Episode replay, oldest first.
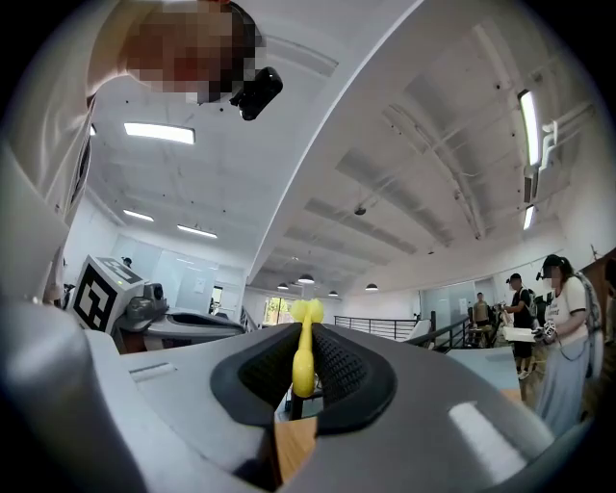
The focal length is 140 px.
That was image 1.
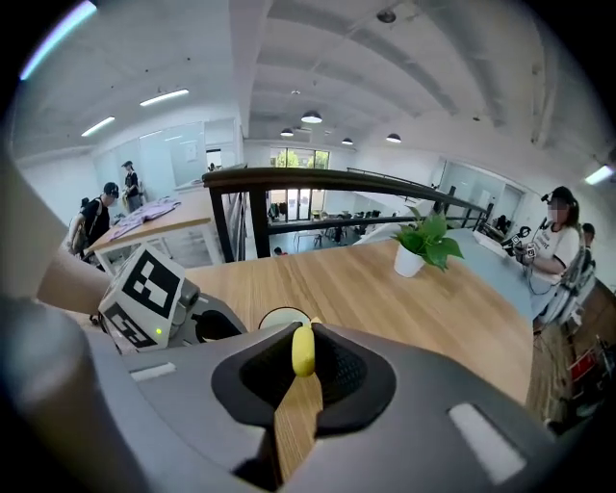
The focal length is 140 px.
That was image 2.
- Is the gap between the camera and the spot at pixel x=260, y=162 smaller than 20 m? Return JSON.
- {"answer": true}
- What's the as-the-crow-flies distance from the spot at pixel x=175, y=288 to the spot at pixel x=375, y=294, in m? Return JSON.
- {"answer_m": 0.43}
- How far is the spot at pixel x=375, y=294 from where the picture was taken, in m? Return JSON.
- {"answer_m": 0.38}
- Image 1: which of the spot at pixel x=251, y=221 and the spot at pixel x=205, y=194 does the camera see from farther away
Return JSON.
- {"answer": "spot at pixel x=251, y=221"}
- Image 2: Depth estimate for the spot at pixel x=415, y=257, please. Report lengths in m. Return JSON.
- {"answer_m": 0.37}
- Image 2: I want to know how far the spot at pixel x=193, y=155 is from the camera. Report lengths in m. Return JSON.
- {"answer_m": 3.26}
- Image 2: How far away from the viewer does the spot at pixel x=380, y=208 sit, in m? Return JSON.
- {"answer_m": 6.51}
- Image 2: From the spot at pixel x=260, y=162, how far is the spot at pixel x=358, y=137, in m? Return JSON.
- {"answer_m": 4.96}
